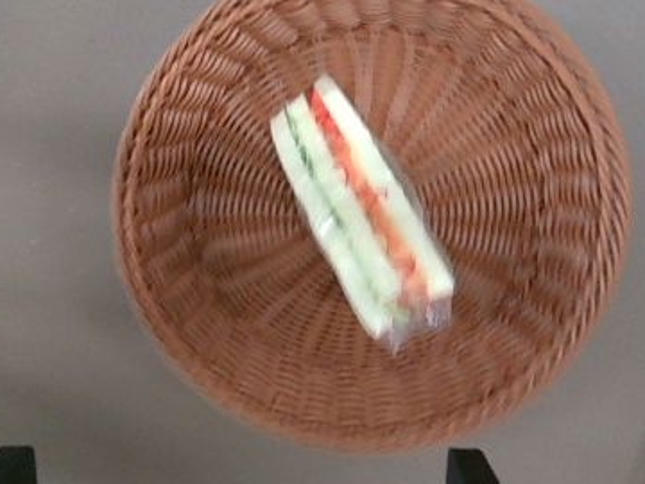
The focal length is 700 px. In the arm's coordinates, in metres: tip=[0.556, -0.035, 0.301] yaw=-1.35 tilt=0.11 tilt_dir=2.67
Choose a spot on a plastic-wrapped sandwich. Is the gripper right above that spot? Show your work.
Plastic-wrapped sandwich: pixel (395, 275)
Going straight down, the gripper lands at: (306, 209)
Gap right in the image ≈ 0.047 m
Gap up in the image ≈ -0.010 m
Image right, in the arm's axes = (cos(yaw), sin(yaw)) = (cos(-1.35), sin(-1.35)) = (0.219, -0.976)
Image up, in the arm's axes = (-sin(yaw), cos(yaw)) = (0.976, 0.219)
Move = gap right × image right + gap up × image up = 0.047 × (0.219, -0.976) + (-0.010) × (0.976, 0.219) = (0.001, -0.048) m
Target = tip + move = (0.556, -0.035) + (0.001, -0.048) = (0.557, -0.083) m
Distance to move = √(0.001² + (-0.048)²) = 0.048 m
Lined up (within 0.02 m)? 0.048 ≥ 0.02, so no
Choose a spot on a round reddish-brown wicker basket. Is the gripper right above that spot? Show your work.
Round reddish-brown wicker basket: pixel (479, 95)
Going straight down, the gripper lands at: (306, 209)
Gap right in the image ≈ 0.103 m
Gap up in the image ≈ 0.068 m
Image right, in the arm's axes = (cos(yaw), sin(yaw)) = (cos(-1.35), sin(-1.35)) = (0.219, -0.976)
Image up, in the arm's axes = (-sin(yaw), cos(yaw)) = (0.976, 0.219)
Move = gap right × image right + gap up × image up = 0.103 × (0.219, -0.976) + 0.068 × (0.976, 0.219) = (0.089, -0.086) m
Target = tip + move = (0.556, -0.035) + (0.089, -0.086) = (0.645, -0.121) m
Distance to move = √(0.089² + (-0.086)²) = 0.124 m
Lined up (within 0.02 m)? 0.124 ≥ 0.02, so no
